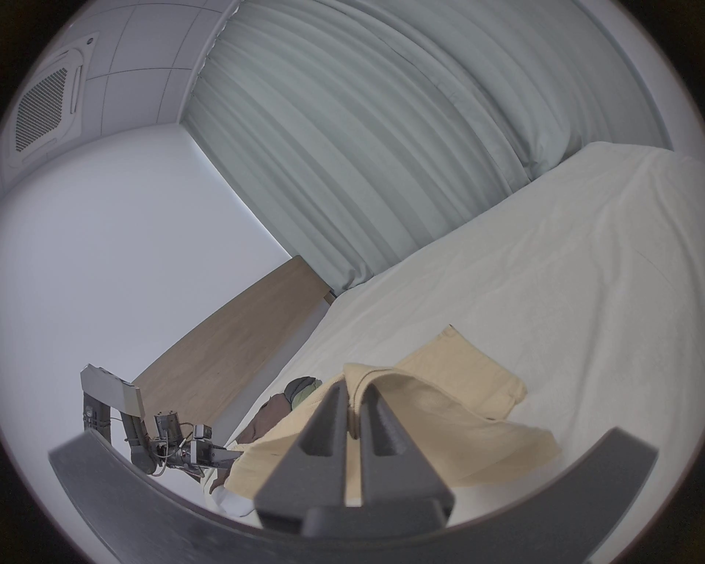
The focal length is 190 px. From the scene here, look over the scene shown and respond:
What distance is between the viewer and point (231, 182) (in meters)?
1.325

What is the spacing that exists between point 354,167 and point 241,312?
1.087m

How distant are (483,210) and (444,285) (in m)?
0.650

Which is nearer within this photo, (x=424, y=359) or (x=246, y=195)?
(x=424, y=359)

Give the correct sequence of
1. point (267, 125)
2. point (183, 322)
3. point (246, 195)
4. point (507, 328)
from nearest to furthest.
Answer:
point (507, 328) < point (183, 322) < point (267, 125) < point (246, 195)

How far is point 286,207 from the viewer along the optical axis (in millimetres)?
1294

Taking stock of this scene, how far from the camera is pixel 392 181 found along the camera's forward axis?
0.963 metres

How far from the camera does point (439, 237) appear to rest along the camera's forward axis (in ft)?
3.390

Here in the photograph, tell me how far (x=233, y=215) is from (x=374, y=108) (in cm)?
126.4

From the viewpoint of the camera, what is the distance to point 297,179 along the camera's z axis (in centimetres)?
115.2

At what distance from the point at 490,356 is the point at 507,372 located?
5.3 centimetres

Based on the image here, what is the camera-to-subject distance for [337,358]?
0.670 metres

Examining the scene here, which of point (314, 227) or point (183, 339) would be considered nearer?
point (183, 339)

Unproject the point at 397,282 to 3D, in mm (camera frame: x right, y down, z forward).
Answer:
(223, -2, 920)

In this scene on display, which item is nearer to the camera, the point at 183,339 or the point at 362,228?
the point at 183,339

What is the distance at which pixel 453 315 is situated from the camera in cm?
43.5

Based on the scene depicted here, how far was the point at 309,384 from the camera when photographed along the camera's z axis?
56.8cm

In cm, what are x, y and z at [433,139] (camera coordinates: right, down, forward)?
(41.5, -72.8, 78.4)

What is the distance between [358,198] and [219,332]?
3.636 feet

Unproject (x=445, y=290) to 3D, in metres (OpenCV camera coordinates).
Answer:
(0.288, 0.023, 0.549)

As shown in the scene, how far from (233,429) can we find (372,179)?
152.2 centimetres

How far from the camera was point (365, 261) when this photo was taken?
1326 millimetres

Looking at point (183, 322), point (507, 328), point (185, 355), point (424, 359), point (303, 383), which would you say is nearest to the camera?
point (507, 328)
